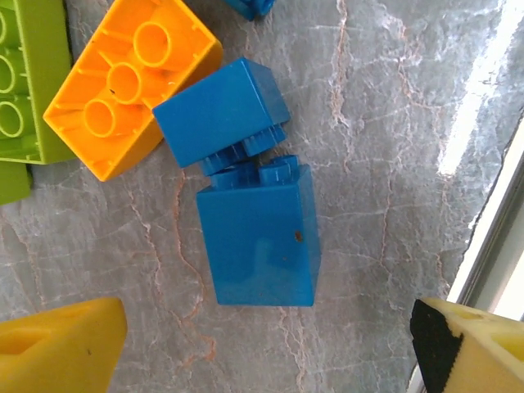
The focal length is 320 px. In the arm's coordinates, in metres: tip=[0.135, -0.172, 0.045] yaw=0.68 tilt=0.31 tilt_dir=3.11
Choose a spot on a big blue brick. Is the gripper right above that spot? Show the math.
Big blue brick: at (258, 246)
Going straight down, the gripper lands at: (267, 303)
Offset right in the picture: about -0.002 m
Offset up in the picture: about 0.020 m
Picture right, in the arm's axes = (cos(yaw), sin(yaw)) = (cos(0.68), sin(0.68)) = (0.778, 0.629)
Picture up, in the arm's axes = (-sin(yaw), cos(yaw)) = (-0.629, 0.778)
Move = offset right * picture right + offset up * picture up = -0.002 * (0.778, 0.629) + 0.020 * (-0.629, 0.778) = (-0.014, 0.014) m
Goal = tip + move = (0.135, -0.172) + (-0.014, 0.014) = (0.121, -0.158) m
Length of the move = sqrt((-0.014)^2 + 0.014^2) = 0.01980 m
Lined up (within 0.02 m)? 0.01980 < 0.02, so yes
